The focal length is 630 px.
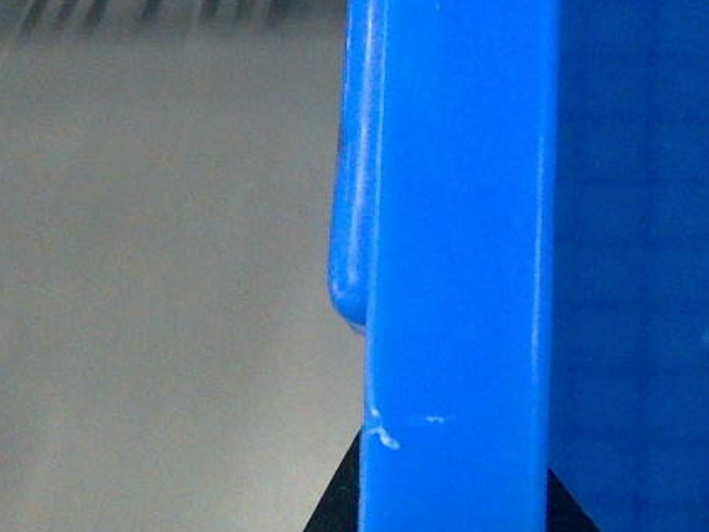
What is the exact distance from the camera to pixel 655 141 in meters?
0.204

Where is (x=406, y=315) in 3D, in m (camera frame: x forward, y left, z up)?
(0.061, -0.005, -0.005)

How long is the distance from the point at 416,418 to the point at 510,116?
0.102ft

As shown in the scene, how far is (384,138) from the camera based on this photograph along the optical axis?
6.3 centimetres

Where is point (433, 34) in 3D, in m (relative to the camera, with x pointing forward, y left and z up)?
(0.064, -0.008, 0.023)

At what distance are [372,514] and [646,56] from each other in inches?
7.95

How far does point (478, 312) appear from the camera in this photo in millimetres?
60

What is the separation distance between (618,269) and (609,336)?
0.023m

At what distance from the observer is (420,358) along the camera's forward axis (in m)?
0.060

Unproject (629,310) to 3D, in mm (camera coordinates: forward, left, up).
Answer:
(198, -89, -14)

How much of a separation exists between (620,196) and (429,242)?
16.5 cm

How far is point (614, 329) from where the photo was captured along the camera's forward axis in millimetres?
198

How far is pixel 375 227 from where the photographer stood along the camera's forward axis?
2.48 inches

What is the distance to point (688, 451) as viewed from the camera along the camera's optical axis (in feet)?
0.613

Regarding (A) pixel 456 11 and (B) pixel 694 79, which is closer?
(A) pixel 456 11

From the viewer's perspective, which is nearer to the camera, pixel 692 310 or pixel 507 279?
pixel 507 279

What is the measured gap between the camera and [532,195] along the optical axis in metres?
0.061

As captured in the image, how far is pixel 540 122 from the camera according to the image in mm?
61

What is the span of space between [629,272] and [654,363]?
0.099 ft

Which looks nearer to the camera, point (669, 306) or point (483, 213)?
point (483, 213)
